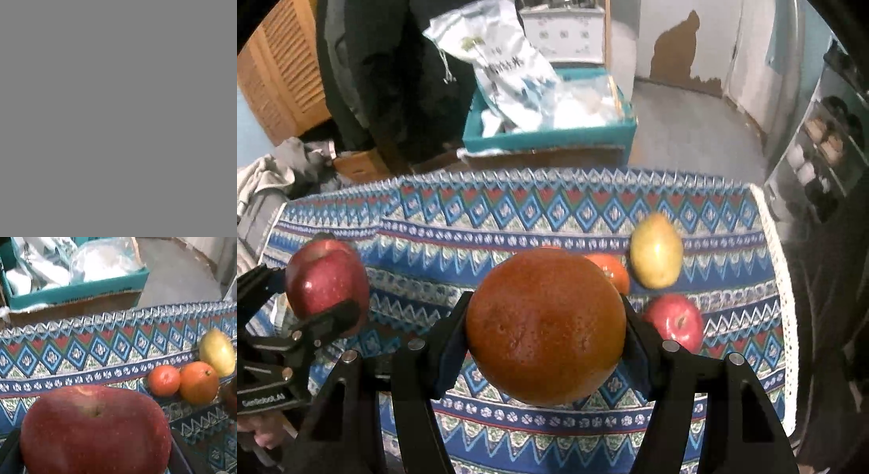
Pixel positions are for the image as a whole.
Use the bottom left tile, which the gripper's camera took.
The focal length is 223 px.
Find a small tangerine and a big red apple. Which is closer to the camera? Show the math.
Small tangerine: pixel (163, 380), depth ≈ 28.3 cm
Big red apple: pixel (95, 450), depth ≈ 7.9 cm
Depths: 7.9 < 28.3
Closer: big red apple
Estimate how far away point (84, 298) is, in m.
0.49
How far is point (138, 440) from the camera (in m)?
0.08
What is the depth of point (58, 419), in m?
0.09
